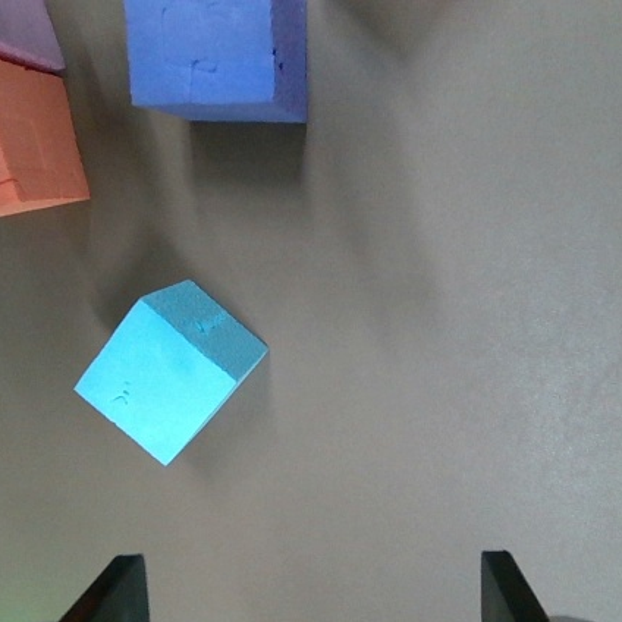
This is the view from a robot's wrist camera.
| the light blue block distance from viewpoint | 260 millimeters. |
| object width the light blue block | 79 millimeters. |
